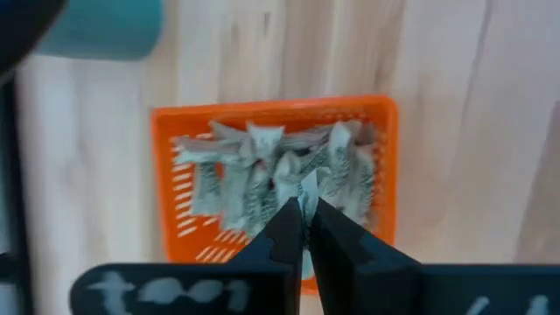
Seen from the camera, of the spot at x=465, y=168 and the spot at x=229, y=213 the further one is the spot at x=229, y=213.
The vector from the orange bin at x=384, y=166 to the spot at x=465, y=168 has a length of 6.2 cm.
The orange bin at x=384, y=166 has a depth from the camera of 15.4 cm.
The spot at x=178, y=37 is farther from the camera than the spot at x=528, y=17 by 8.2 cm.
